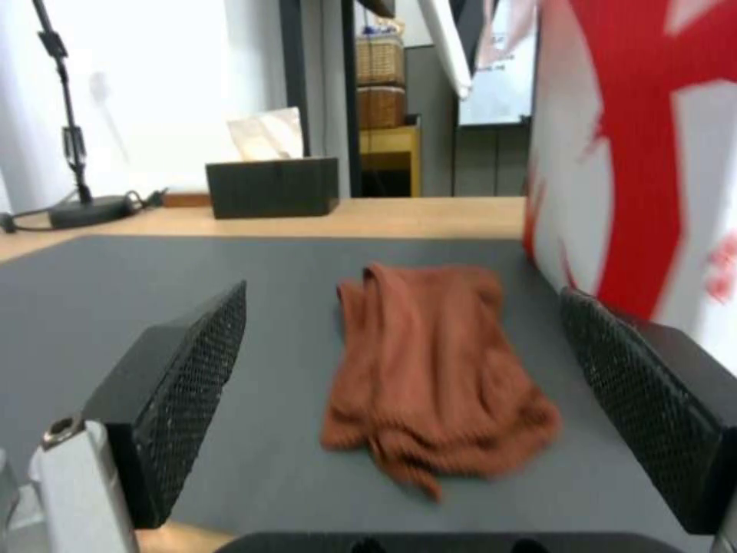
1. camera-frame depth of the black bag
No black bag in this image
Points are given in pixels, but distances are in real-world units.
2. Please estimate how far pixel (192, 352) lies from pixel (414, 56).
102.2 in
